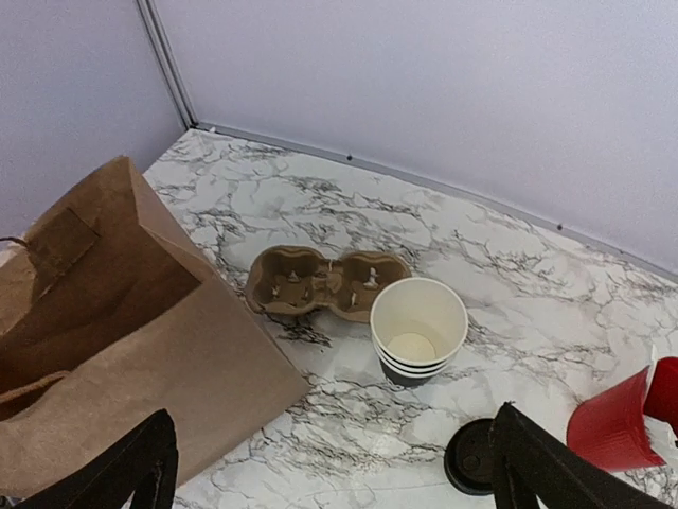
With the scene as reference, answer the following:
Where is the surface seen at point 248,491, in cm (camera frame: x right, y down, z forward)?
(-9.6, 28.1, 35.8)

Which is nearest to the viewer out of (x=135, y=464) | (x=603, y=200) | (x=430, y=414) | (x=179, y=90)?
(x=135, y=464)

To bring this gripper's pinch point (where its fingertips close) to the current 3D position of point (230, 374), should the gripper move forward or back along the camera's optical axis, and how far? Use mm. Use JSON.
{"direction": "forward", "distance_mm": 137}

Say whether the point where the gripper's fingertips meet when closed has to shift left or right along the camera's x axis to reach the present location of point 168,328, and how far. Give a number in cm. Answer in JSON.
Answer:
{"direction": "left", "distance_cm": 7.9}

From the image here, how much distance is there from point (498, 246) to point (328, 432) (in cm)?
36.6

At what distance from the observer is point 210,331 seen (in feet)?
0.601

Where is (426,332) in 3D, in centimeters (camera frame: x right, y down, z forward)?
(10.9, 9.2, 39.9)

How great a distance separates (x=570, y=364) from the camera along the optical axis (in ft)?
1.323

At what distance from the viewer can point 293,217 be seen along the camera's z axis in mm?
597

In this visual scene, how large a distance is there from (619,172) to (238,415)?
58.9cm

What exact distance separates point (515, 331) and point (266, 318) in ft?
1.122

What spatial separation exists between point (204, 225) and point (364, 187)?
0.936 ft

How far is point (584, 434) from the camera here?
1.023 feet

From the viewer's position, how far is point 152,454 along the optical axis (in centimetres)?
7.8

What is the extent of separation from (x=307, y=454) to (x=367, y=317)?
7.09 inches

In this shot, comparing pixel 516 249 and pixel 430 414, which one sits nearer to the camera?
pixel 430 414

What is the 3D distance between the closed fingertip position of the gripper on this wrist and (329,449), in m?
0.341

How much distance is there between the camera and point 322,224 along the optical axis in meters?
0.584

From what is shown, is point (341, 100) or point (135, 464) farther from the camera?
point (341, 100)

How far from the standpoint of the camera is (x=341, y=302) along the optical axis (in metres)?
0.464

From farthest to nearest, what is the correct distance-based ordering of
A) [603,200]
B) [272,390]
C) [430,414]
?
[603,200] > [430,414] > [272,390]

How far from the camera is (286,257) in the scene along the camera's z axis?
0.503 m

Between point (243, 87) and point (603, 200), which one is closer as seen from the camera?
point (603, 200)

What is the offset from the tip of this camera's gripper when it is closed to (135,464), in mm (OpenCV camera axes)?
(-48, -1, -25)

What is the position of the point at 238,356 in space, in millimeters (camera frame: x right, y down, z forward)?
(-58, 67, 221)

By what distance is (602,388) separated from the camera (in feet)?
1.227

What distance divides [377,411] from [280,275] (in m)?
0.227
